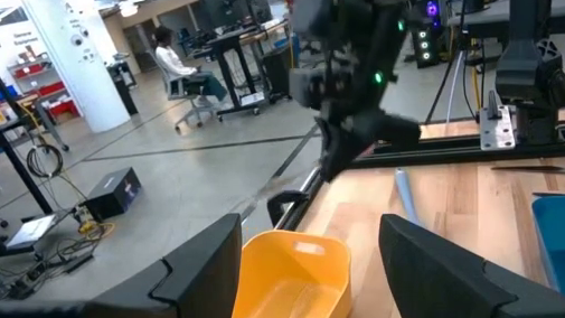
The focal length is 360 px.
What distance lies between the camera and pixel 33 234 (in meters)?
2.87

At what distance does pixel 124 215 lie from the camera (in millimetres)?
2952

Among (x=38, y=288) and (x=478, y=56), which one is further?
(x=38, y=288)

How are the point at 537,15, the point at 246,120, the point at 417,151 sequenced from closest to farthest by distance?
the point at 537,15 → the point at 417,151 → the point at 246,120

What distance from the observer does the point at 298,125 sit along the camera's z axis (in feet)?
11.92

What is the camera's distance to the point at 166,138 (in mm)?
4664

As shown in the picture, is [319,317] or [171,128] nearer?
[319,317]

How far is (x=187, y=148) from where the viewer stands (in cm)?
404.8

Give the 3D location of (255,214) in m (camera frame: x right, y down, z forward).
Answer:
(-0.176, 0.361, 2.357)

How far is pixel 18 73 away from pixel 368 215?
6131mm

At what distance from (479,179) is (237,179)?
2461 mm

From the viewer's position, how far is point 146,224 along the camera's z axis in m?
2.69

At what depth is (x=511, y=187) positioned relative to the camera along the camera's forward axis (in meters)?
0.54

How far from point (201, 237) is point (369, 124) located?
29.3 cm

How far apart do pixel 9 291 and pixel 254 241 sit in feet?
8.85

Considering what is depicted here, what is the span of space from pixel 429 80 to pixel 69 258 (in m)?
3.60

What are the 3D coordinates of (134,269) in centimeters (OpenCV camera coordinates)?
(-91.0, 67.8, 219.7)

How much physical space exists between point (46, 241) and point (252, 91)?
2.90 m

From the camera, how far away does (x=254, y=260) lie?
47.3 cm

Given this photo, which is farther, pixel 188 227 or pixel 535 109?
pixel 188 227

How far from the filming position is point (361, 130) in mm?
365

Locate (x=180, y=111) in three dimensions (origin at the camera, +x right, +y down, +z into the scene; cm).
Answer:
(-156.9, -73.0, 556.7)

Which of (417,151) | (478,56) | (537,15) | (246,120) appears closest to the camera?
(537,15)
